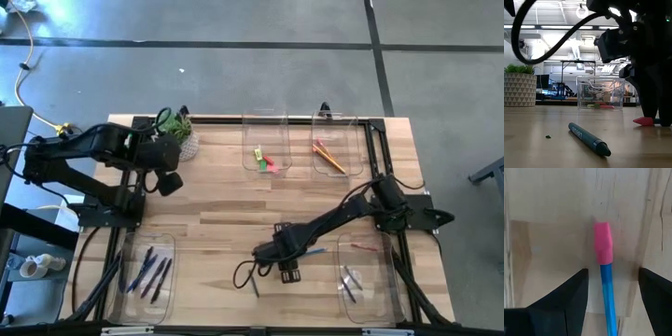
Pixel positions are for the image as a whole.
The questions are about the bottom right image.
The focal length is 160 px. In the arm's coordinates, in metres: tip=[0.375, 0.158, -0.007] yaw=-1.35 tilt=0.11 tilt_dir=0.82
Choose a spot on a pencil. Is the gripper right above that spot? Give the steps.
Pencil: at (606, 277)
Spot straight below the gripper: (616, 275)
Error right in the image ≈ -0.007 m
Error up in the image ≈ 0.002 m
Image right, in the arm's axes = (cos(yaw), sin(yaw)) = (cos(-1.35), sin(-1.35)) = (0.219, -0.976)
Image up, in the arm's axes = (-sin(yaw), cos(yaw)) = (0.976, 0.219)
Move = error right × image right + error up × image up = -0.007 × (0.219, -0.976) + 0.002 × (0.976, 0.219) = (0.000, 0.007) m
New position = tip + move = (0.375, 0.158) + (0.000, 0.007) = (0.375, 0.165) m
Length of the move = √(0.000² + 0.007²) = 0.007 m
Lined up (within 0.02 m)? 0.007 < 0.02, so yes
